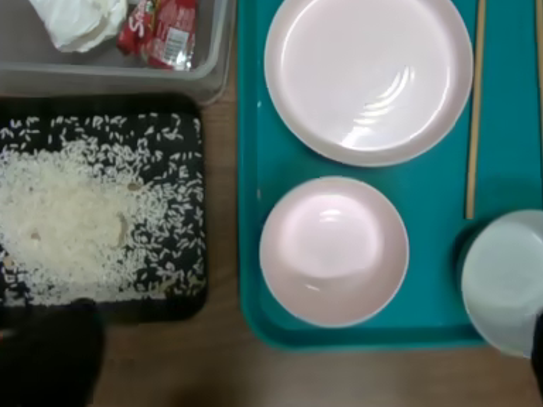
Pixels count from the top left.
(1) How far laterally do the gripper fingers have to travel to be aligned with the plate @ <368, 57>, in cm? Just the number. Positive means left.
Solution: -4.3
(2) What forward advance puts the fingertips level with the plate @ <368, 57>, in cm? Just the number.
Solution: 35.3
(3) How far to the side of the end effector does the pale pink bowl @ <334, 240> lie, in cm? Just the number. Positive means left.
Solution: -1.2
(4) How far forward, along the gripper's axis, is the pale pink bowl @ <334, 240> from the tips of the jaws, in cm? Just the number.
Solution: 26.3
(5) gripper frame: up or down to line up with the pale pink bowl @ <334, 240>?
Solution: down
